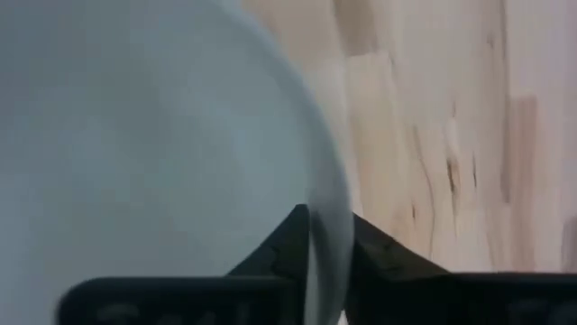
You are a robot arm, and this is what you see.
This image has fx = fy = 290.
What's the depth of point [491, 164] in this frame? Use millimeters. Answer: approximately 250 mm
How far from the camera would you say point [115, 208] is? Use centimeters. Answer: approximately 13.2 cm
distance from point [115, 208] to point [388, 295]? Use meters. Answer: approximately 0.124 m
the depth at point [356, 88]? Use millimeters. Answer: approximately 234 mm
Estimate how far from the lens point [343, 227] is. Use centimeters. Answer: approximately 8.7 cm
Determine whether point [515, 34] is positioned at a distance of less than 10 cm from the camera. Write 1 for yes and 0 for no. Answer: 0
